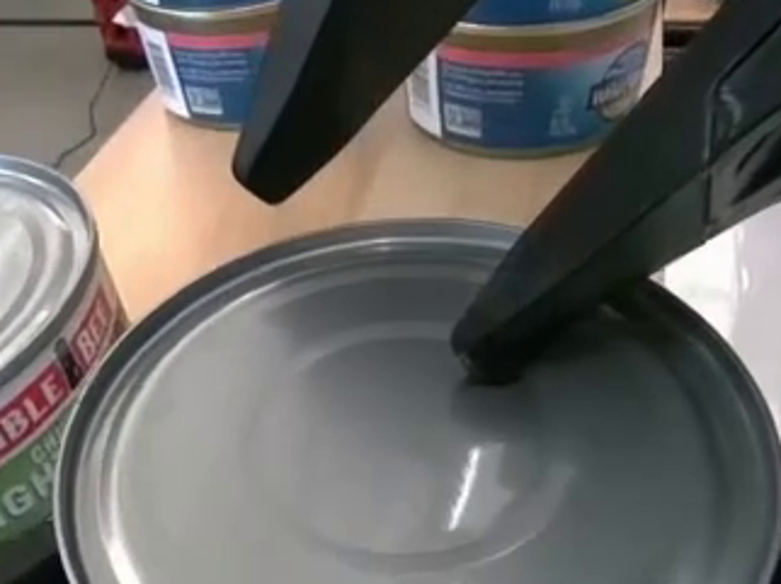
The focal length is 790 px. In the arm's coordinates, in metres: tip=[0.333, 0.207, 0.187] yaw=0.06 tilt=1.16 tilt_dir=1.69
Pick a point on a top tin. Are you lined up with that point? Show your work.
Top tin: at (420, 483)
Spot straight below the gripper: (412, 539)
Error right in the picture ≈ 0.002 m
Error up in the picture ≈ -0.003 m
Picture right, in the arm's axes = (cos(yaw), sin(yaw)) = (cos(0.06), sin(0.06)) = (0.998, 0.060)
Picture up, in the arm's axes = (-sin(yaw), cos(yaw)) = (-0.060, 0.998)
Move = error right * picture right + error up * picture up = 0.002 * (0.998, 0.060) + (-0.003) * (-0.060, 0.998) = (0.002, -0.003) m
Goal = tip + move = (0.333, 0.207) + (0.002, -0.003) = (0.335, 0.204) m
Length of the move = sqrt(0.002^2 + (-0.003)^2) = 0.004 m
Lined up (within 0.02 m)? 0.004 < 0.02, so yes
